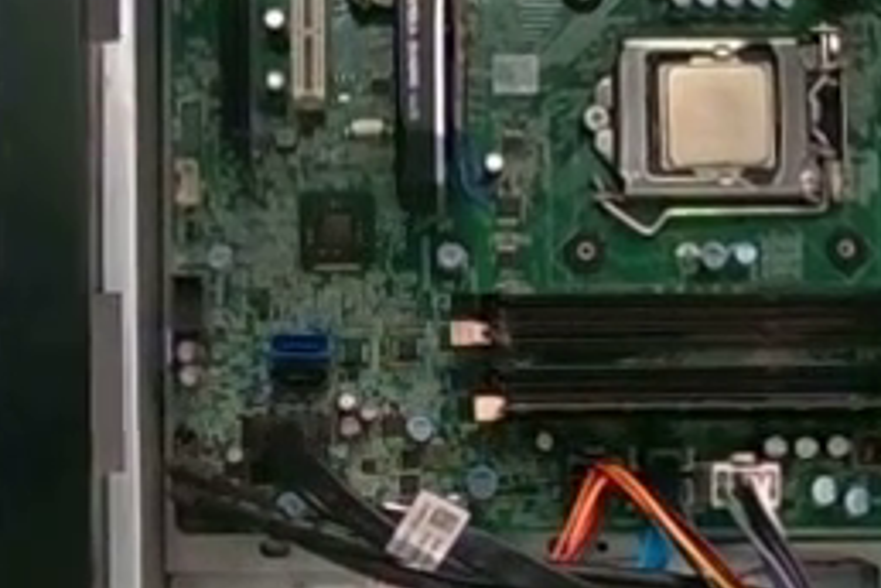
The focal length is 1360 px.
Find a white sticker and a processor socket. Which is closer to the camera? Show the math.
White sticker: pixel (431, 524), depth ≈ 31.5 cm
Processor socket: pixel (711, 121), depth ≈ 38.3 cm
Comparison: 31.5 < 38.3
Closer: white sticker
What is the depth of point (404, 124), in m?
0.319
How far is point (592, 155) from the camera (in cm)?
38.7
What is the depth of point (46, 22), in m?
0.231
